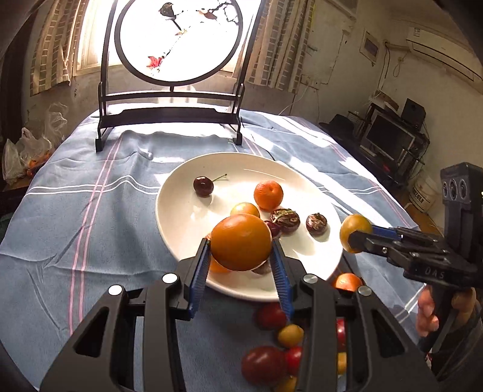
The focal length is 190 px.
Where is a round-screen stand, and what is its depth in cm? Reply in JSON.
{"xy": [175, 45], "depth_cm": 28.9}
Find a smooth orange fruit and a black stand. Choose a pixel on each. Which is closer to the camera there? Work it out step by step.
Smooth orange fruit: pixel (242, 237), depth ≈ 10.2 cm
Black stand: pixel (168, 113), depth ≈ 39.9 cm
Compare the depths: 10.2 < 39.9
Closer: smooth orange fruit
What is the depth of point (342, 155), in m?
0.562
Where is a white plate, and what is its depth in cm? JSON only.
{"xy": [187, 216], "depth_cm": 23.1}
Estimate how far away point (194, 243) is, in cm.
20.4
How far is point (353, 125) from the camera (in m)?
1.137
